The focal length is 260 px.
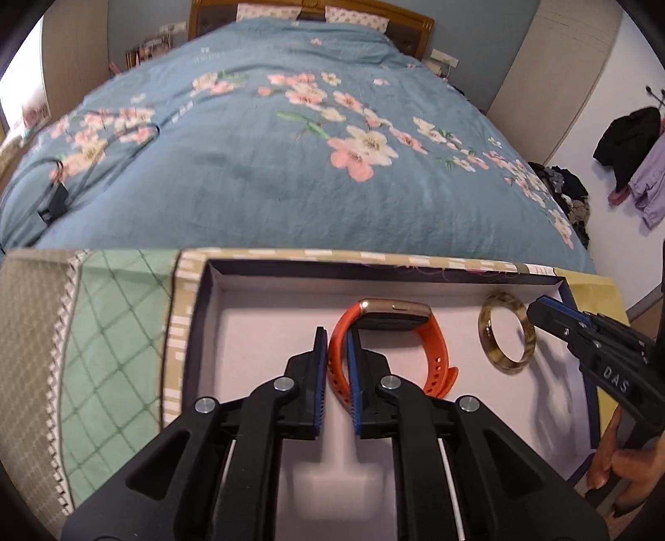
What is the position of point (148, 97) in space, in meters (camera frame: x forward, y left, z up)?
(0.462, 0.542, 0.495)

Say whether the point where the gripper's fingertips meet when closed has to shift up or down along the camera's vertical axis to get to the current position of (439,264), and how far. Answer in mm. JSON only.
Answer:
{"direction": "up", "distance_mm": 37}

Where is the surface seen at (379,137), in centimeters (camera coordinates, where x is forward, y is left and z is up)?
(39.8, -7.6, 22.6)

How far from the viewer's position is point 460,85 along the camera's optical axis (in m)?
1.635

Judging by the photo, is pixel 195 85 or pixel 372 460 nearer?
pixel 372 460

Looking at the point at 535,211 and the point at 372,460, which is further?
the point at 535,211

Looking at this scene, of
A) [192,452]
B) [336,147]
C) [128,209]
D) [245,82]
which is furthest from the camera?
[245,82]

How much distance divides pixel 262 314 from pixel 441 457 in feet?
0.369

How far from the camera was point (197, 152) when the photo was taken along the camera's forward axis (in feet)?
0.877

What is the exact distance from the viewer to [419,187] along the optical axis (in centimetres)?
35.0

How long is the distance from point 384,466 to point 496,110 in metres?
2.676

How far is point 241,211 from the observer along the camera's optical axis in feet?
0.889

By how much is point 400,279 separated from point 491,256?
30.2 centimetres

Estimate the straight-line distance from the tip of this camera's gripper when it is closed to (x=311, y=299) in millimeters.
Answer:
25

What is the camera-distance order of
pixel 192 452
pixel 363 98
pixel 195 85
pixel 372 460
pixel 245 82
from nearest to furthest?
1. pixel 192 452
2. pixel 372 460
3. pixel 245 82
4. pixel 195 85
5. pixel 363 98

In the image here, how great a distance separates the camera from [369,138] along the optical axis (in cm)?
38.3

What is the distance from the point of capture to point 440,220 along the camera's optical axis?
33.7 cm

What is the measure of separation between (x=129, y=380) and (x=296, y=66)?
73.4 cm

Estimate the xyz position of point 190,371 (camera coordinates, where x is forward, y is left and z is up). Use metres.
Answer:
(0.090, 0.061, -0.044)

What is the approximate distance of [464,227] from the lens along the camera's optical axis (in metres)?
0.345

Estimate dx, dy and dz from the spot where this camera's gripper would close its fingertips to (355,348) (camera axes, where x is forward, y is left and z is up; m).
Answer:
(-0.033, -0.008, 0.003)

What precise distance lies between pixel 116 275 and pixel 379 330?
17.0cm

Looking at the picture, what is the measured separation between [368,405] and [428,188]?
35.3cm

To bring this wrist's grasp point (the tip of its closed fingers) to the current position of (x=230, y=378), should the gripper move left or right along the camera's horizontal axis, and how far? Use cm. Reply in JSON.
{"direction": "left", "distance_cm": 5.2}

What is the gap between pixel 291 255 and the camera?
0.125 m

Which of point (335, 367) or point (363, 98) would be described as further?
point (363, 98)

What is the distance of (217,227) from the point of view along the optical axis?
0.258 metres
